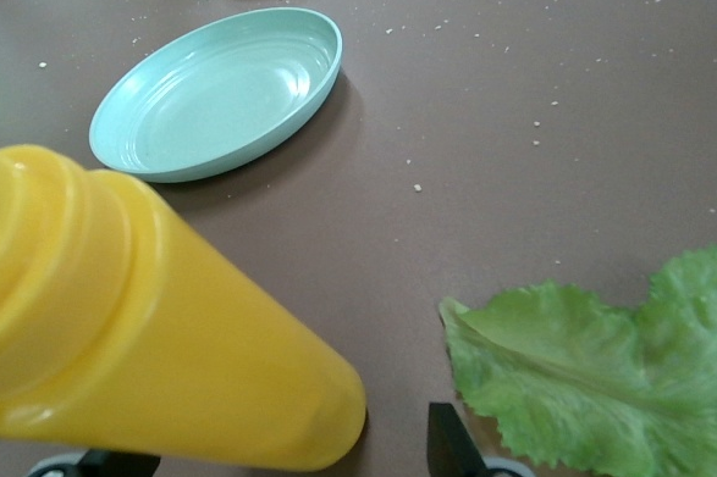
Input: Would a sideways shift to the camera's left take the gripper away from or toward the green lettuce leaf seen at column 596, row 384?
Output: Away from
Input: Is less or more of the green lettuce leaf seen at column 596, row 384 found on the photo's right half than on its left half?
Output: More
